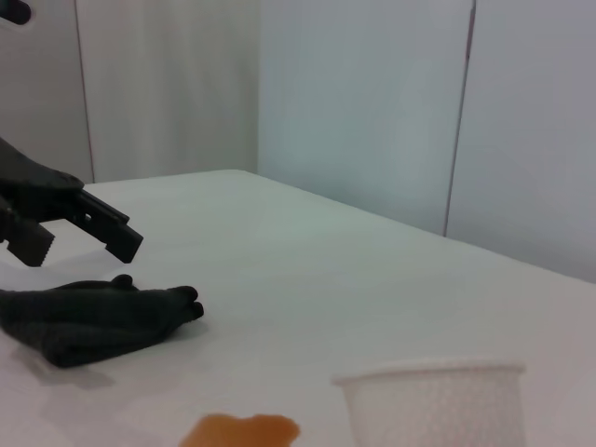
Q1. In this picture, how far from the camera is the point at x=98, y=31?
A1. about 1575 millimetres

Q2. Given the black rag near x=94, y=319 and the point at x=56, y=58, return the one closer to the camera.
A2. the black rag near x=94, y=319

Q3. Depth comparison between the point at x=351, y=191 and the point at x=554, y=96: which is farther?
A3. the point at x=351, y=191

